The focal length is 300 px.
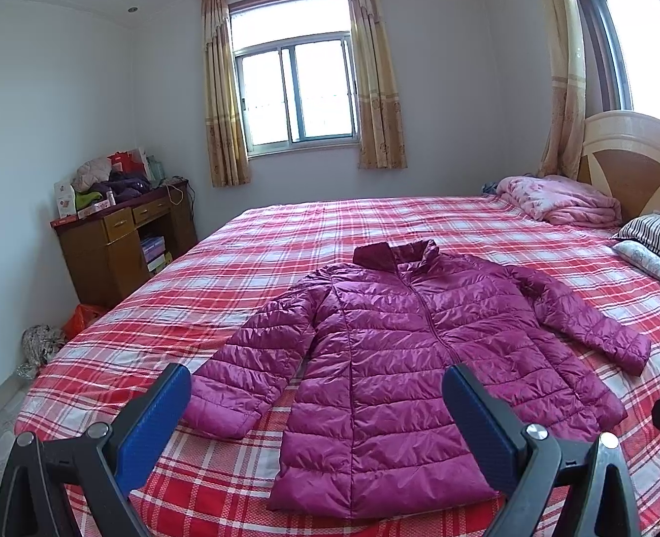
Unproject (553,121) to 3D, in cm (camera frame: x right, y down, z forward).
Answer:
(125.3, -82.3, 120.3)

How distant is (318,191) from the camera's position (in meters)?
2.396

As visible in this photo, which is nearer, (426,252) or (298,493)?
(298,493)

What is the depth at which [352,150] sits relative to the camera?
2.253 meters

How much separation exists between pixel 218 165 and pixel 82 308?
153.2cm

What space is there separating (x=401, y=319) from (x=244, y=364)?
25.8 centimetres

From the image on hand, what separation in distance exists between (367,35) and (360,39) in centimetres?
6.6

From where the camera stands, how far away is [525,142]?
1.796m

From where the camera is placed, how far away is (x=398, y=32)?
6.042 feet

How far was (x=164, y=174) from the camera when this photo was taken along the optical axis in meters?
2.418

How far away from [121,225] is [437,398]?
6.513 feet

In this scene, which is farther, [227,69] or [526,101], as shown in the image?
[227,69]

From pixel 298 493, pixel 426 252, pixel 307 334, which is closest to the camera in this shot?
pixel 298 493

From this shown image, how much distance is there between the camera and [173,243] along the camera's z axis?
7.489 feet

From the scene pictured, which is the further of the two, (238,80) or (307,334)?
(238,80)

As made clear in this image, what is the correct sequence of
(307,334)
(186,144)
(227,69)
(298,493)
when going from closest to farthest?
1. (298,493)
2. (307,334)
3. (227,69)
4. (186,144)

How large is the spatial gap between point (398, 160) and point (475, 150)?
26.26 inches

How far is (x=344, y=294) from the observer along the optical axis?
54.5cm

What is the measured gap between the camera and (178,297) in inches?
26.52

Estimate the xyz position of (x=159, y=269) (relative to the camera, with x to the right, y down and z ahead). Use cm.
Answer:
(-130.5, 0.0, 207.0)

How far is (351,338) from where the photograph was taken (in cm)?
43.7

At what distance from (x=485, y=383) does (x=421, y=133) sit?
222.5 centimetres

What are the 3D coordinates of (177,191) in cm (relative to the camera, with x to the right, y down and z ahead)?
(-126.2, -65.4, 224.2)
